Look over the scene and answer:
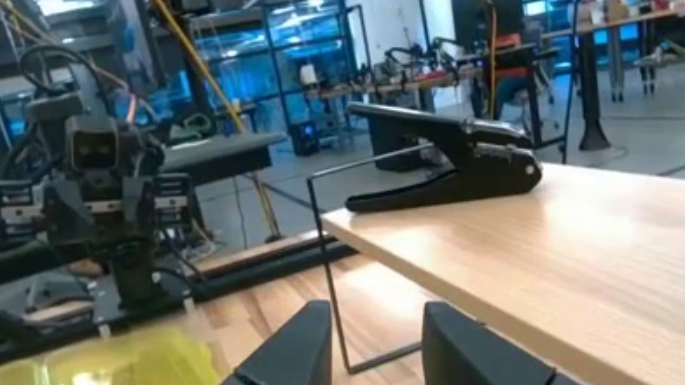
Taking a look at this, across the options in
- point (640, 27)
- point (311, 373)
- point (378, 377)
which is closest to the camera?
point (311, 373)

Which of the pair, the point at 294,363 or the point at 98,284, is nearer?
the point at 294,363

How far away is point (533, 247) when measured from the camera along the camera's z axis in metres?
0.304

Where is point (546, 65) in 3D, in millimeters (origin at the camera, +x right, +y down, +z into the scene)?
(1463, -908, 4157)

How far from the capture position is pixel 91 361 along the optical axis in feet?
2.009

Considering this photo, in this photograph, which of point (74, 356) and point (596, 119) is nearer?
point (74, 356)

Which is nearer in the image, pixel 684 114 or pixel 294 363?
pixel 294 363

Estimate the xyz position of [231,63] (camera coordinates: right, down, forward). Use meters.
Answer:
(-0.940, -1.077, 4.821)

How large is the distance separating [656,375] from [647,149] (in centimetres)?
361.3

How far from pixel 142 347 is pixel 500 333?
1.630ft

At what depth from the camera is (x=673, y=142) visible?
3.422 metres

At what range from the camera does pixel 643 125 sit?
12.976ft

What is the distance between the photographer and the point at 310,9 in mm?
4911

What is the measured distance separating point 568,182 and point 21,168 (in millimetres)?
763

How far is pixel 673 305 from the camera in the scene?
0.721 ft

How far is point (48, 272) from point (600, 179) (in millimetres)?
944

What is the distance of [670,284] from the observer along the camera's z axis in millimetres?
238

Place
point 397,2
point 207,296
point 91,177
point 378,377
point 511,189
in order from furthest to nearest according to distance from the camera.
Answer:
1. point 397,2
2. point 207,296
3. point 91,177
4. point 378,377
5. point 511,189

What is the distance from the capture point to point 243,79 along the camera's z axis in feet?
15.905

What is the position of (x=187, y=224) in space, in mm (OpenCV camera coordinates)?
(-166, 35, 604)

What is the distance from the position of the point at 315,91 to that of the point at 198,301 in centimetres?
432.1

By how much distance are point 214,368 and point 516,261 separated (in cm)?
36.3

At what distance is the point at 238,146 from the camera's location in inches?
47.81
